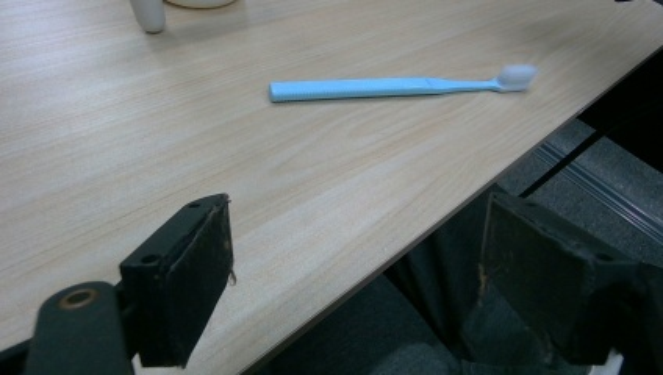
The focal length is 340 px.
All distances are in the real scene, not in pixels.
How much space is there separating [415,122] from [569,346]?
0.527 feet

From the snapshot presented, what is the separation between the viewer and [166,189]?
0.499 ft

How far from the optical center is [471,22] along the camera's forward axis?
0.310m

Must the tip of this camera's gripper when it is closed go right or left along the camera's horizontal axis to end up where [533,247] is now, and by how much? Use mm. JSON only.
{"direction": "right", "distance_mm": 35}

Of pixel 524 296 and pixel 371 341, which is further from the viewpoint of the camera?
pixel 371 341

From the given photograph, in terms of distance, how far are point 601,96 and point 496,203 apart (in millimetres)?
267

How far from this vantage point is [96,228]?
136mm

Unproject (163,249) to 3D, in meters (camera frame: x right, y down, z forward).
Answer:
(-0.034, 0.012, 0.067)

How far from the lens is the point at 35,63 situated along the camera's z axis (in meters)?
0.186

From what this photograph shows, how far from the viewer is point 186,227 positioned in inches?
3.01

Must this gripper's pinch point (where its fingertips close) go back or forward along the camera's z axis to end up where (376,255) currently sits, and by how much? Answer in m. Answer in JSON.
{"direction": "forward", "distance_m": 0.036}

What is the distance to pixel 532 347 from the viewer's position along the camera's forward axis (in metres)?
0.270

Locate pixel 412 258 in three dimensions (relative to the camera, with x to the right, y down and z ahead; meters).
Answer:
(0.080, 0.071, 0.338)

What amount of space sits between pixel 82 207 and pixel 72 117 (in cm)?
5.7

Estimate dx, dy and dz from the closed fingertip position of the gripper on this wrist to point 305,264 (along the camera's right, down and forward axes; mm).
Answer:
(-20, 25, 28)

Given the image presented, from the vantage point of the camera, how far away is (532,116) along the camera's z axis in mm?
236

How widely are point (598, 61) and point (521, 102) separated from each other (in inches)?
5.25

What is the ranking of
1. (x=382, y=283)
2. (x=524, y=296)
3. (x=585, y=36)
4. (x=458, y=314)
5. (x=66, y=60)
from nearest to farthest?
(x=524, y=296) → (x=66, y=60) → (x=382, y=283) → (x=458, y=314) → (x=585, y=36)

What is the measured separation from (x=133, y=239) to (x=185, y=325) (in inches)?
3.23

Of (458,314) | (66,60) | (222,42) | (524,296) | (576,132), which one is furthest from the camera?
(576,132)

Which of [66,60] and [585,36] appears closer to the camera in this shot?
[66,60]

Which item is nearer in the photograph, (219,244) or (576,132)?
(219,244)

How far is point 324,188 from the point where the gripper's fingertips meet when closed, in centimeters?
5.5

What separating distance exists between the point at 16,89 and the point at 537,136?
11.87 inches

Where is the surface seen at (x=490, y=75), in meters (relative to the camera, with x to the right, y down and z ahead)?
(0.121, -0.086, 0.259)

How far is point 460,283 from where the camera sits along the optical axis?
12.23 inches

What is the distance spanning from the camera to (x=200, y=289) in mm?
78
